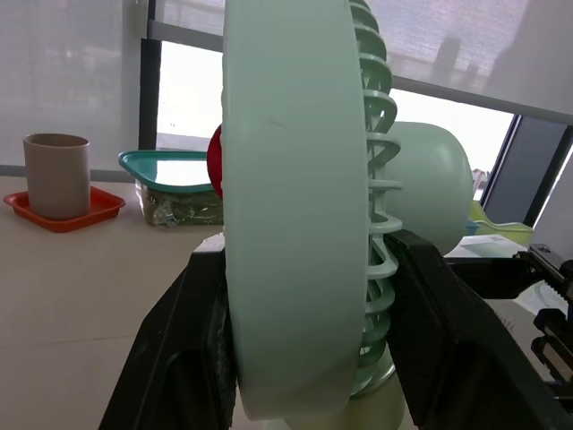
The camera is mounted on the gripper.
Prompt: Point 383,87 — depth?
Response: 3.1 in

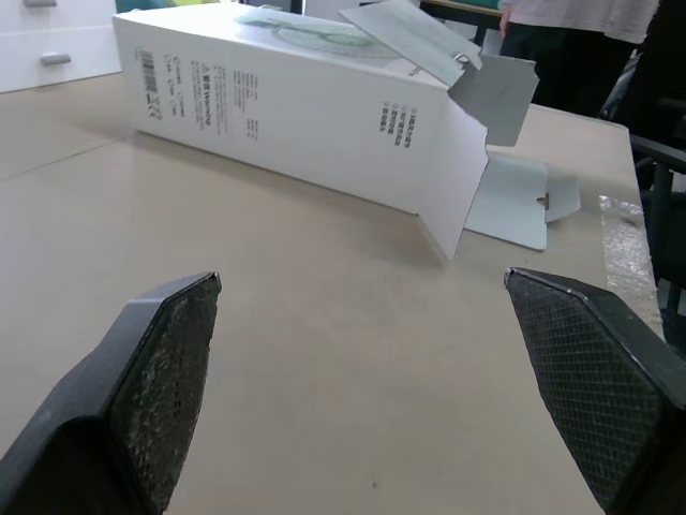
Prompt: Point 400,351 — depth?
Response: 7.3 in

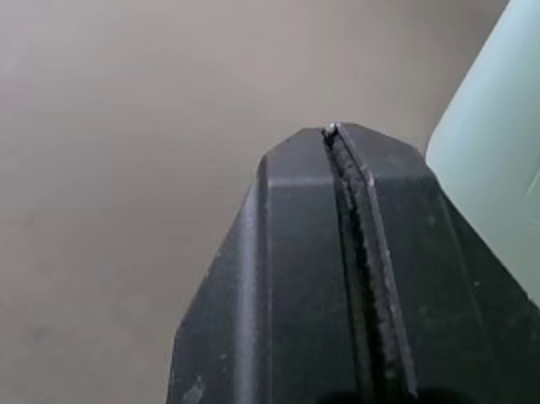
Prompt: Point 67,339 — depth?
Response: 6.2 in

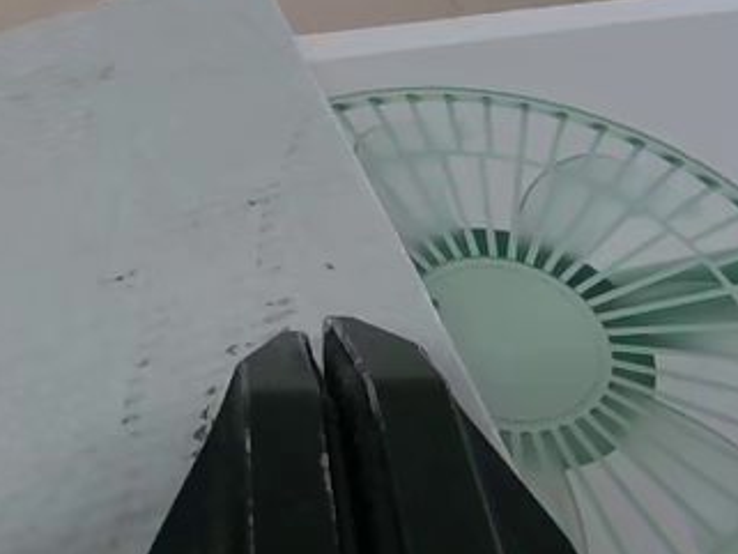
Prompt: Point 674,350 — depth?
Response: 5.3 in

